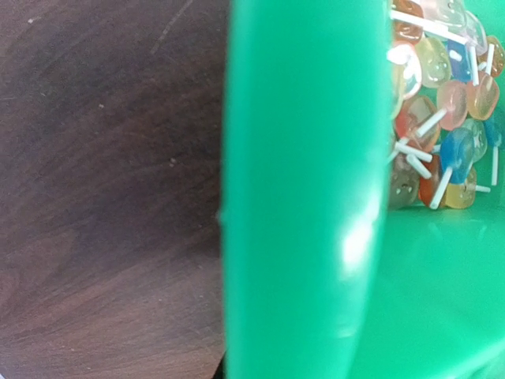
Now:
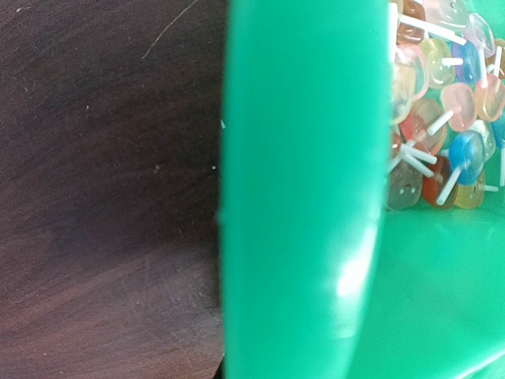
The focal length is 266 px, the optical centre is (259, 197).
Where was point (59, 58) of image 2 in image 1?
[72, 62]
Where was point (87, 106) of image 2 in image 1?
[101, 105]
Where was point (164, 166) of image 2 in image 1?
[180, 160]
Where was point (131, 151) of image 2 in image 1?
[146, 146]
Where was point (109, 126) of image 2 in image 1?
[123, 123]
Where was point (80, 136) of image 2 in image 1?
[96, 135]
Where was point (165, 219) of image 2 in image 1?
[184, 214]
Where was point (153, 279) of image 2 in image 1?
[175, 276]
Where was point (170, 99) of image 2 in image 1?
[182, 91]
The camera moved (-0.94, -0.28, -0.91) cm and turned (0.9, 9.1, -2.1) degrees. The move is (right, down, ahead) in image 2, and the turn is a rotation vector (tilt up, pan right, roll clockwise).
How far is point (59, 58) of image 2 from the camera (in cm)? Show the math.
In image 1: (72, 62)
Lens distortion: too large to triangulate
Depth ~ 10.1 cm
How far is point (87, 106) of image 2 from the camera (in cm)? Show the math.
In image 1: (101, 105)
Lens distortion: too large to triangulate
Depth ~ 11.0 cm
